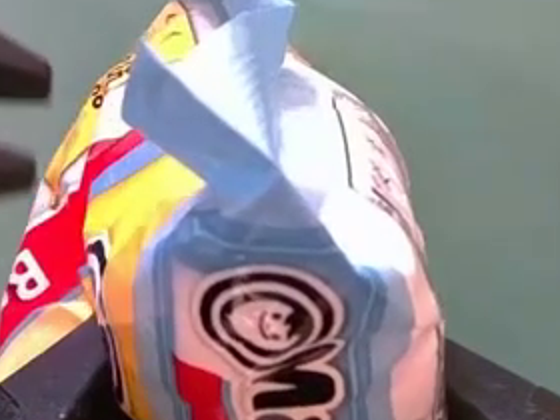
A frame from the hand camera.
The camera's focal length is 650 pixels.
- point 121,209 depth (from camera): 8.1 centimetres
- point 109,47 depth beyond point 325,61: 2.7 centimetres
- point 551,293 depth (from camera): 11.4 centimetres
- point 41,257 z distance from camera: 10.6 centimetres
- point 109,47 ↔ point 551,293 distance: 11.3 centimetres
